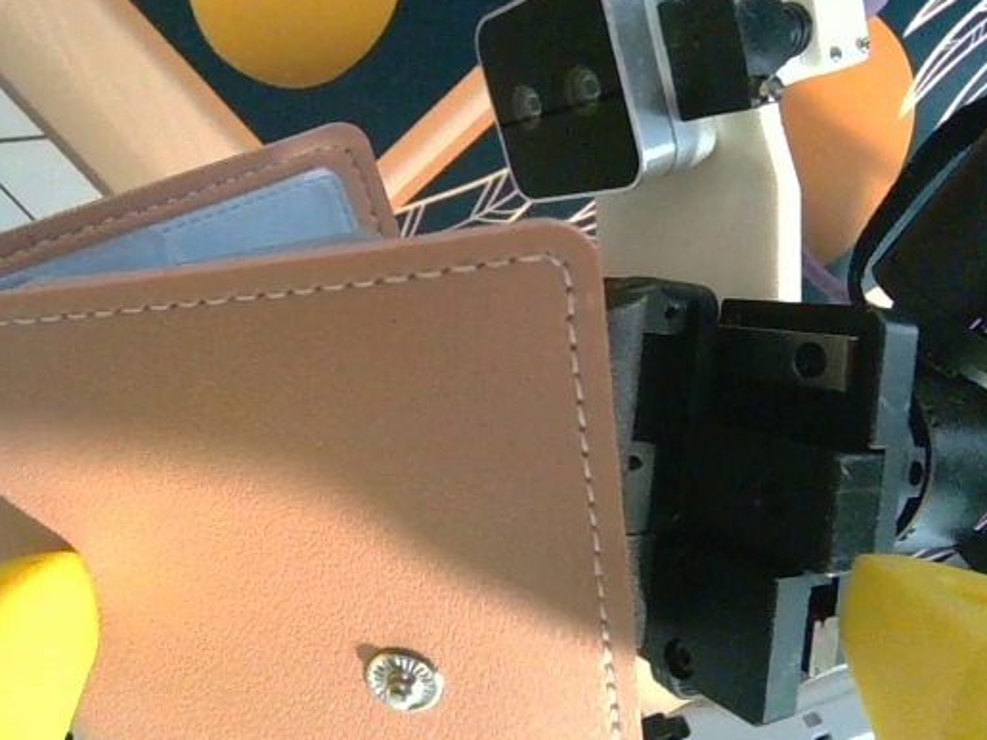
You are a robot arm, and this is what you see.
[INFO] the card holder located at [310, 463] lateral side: left
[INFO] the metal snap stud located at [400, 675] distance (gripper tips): 1.2 centimeters
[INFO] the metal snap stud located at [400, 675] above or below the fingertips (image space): below
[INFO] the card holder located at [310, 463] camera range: 7.9 centimeters
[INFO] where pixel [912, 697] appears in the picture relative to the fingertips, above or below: below
